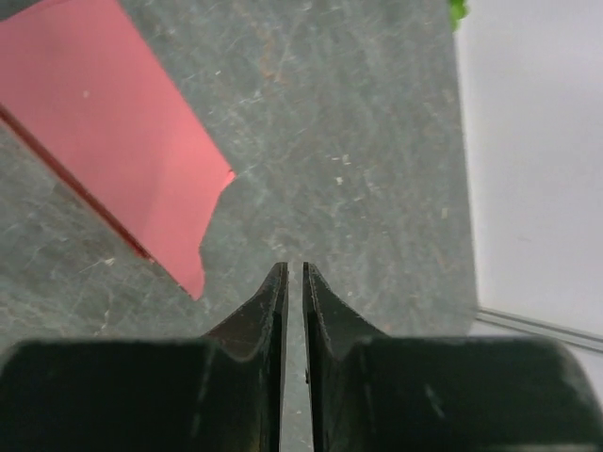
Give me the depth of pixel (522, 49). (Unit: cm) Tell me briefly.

Pixel (522, 49) sits about 53.0 cm away.

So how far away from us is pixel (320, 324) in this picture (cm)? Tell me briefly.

Depth: 8.6 cm.

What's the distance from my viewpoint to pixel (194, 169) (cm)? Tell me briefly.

Somewhere near 22.2 cm.

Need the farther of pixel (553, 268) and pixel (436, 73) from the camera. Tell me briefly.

The more distant is pixel (553, 268).

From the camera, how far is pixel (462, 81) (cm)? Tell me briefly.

Roughly 59.7 cm.

